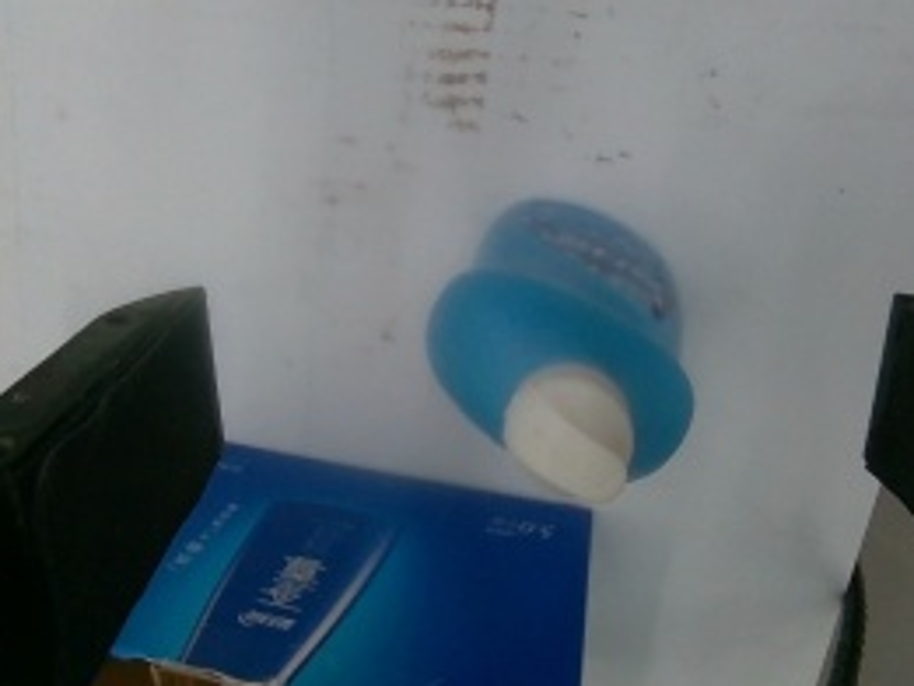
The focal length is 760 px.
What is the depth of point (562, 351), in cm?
21.0
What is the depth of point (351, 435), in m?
0.419
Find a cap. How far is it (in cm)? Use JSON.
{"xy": [569, 435], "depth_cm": 18.8}
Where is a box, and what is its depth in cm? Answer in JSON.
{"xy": [362, 579], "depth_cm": 33.3}
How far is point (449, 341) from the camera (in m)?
0.235
